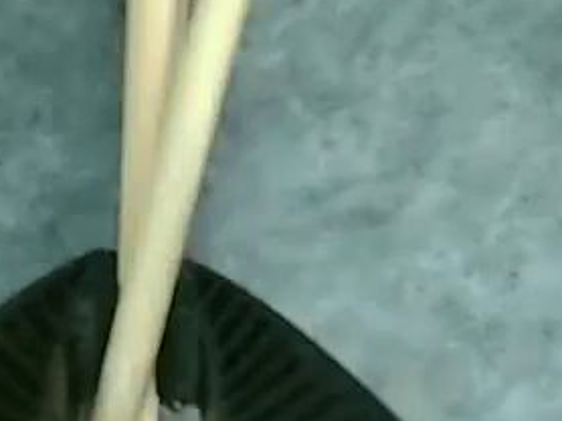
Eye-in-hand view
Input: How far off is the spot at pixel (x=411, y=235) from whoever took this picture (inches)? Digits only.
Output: 5.3
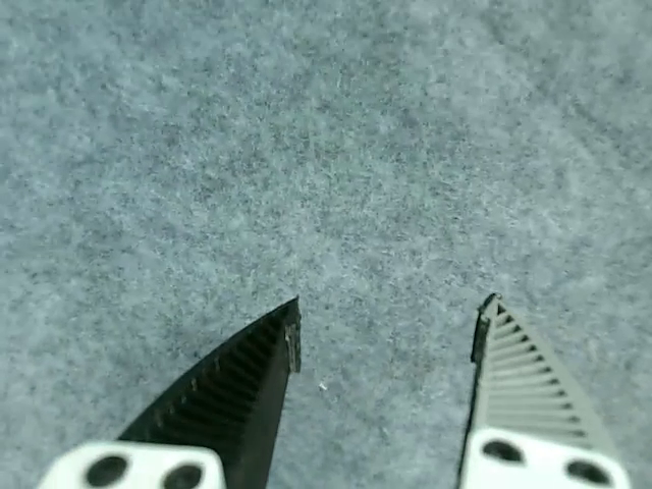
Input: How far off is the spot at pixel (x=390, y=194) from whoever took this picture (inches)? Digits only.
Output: 5.7
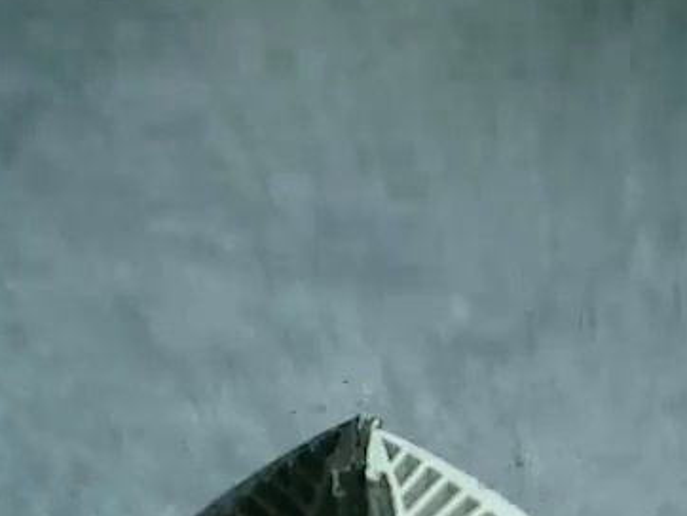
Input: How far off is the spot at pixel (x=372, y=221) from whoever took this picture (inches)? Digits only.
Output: 10.5
